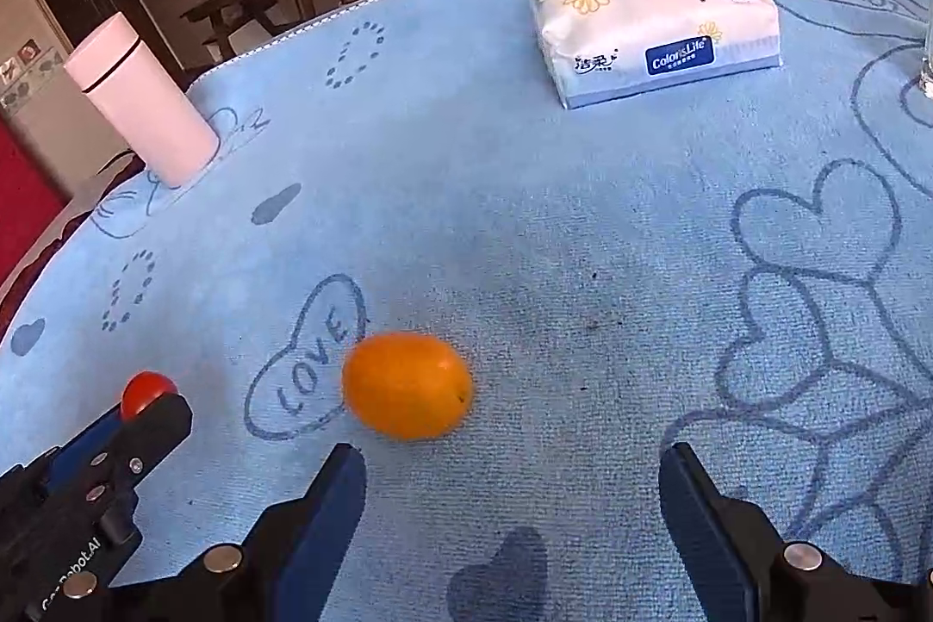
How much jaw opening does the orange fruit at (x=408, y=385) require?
Something like 4.5 cm.

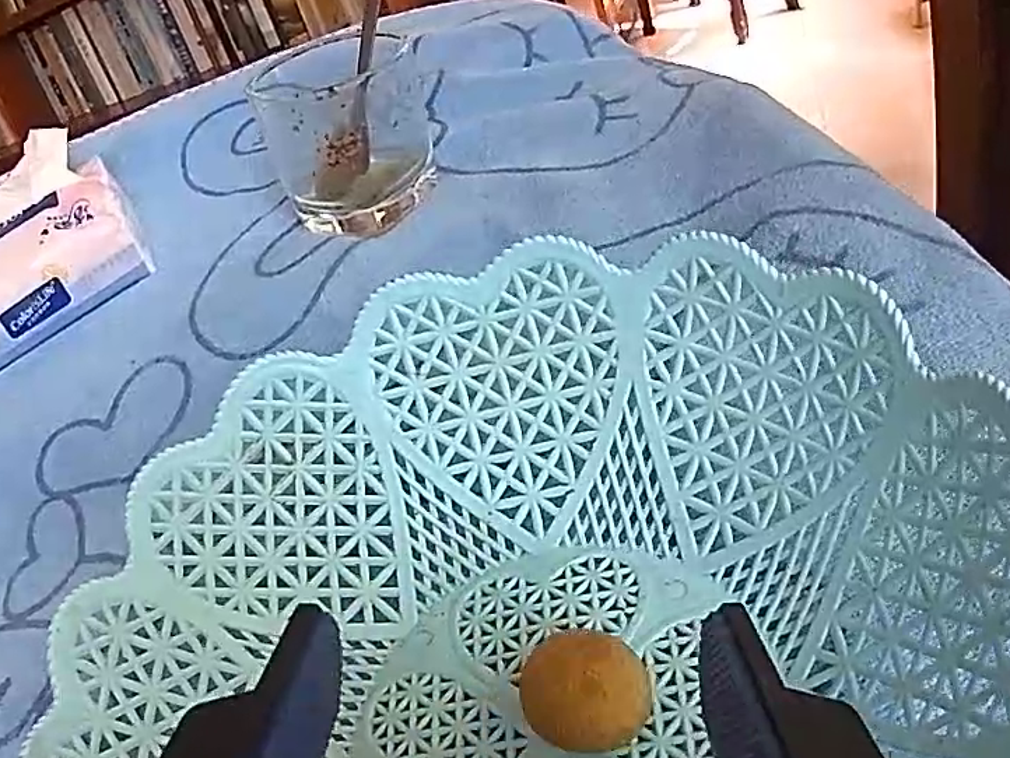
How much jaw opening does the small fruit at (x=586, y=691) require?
Something like 2.7 cm.

